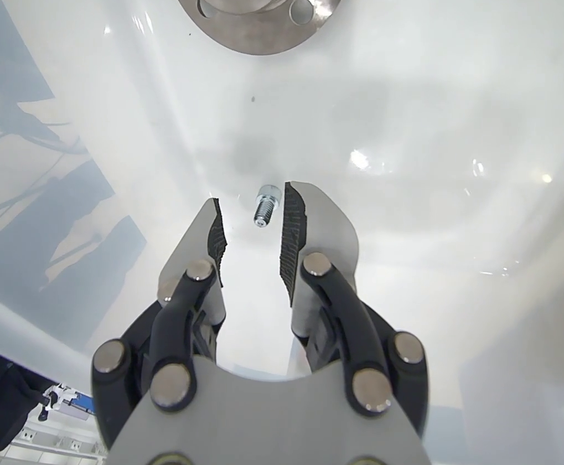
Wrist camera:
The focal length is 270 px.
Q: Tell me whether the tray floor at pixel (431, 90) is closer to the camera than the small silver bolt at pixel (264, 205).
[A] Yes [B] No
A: A
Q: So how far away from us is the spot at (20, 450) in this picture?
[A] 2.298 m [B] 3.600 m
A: B
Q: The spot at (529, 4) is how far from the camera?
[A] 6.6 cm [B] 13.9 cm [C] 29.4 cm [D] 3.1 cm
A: A
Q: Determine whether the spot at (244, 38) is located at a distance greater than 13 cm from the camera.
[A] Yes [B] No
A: B
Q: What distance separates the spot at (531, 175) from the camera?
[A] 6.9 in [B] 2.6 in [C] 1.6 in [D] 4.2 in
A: D
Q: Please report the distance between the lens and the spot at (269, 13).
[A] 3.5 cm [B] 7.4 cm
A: B
